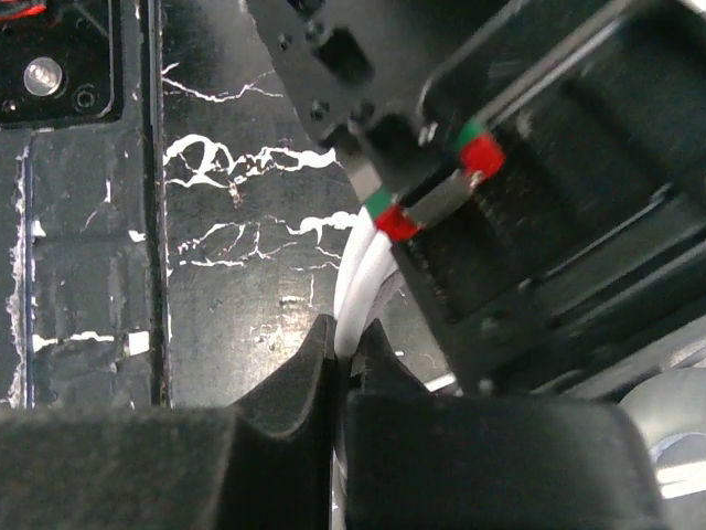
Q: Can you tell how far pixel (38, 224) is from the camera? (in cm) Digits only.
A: 25.4
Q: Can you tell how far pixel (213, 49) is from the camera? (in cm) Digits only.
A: 25.3
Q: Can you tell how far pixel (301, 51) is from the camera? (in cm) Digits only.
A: 8.0
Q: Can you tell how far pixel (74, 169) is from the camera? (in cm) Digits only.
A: 25.5
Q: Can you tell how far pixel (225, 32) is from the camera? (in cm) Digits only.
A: 25.3
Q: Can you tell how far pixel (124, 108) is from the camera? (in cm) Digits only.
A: 25.5
